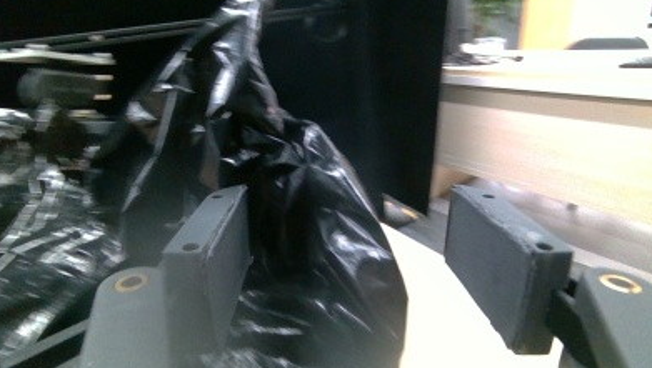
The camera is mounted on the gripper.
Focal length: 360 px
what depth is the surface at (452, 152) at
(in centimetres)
Maybe 185.6 centimetres.
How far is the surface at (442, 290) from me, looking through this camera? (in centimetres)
Somewhere near 52.8 centimetres.
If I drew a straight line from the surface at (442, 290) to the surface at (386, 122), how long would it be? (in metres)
1.190 metres or so.
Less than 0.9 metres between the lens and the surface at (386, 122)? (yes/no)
no
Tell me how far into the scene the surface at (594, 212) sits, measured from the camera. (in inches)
It's roughly 70.9 inches from the lens.
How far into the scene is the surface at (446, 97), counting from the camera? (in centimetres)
The depth is 177.9 centimetres.
